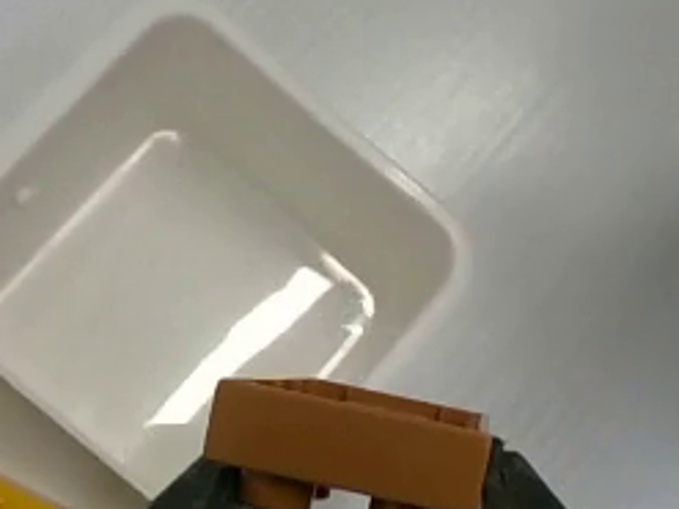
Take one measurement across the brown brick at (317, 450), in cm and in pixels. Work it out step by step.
Real size: about 3.1 cm
Edges: (209, 427), (483, 486)
Size in the image = sqrt((483 - 209)^2 + (486 - 427)^2) = 280 px
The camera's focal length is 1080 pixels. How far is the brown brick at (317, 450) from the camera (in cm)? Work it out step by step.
Depth = focal length * real size / size in the image = 1080 * 3.1 / 280 = 12.0 cm
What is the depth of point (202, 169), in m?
0.288
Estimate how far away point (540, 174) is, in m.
0.312
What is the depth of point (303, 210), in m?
0.285
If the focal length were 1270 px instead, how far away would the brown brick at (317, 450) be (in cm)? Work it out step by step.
Depth = focal length * real size / size in the image = 1270 * 3.1 / 280 = 14.1 cm
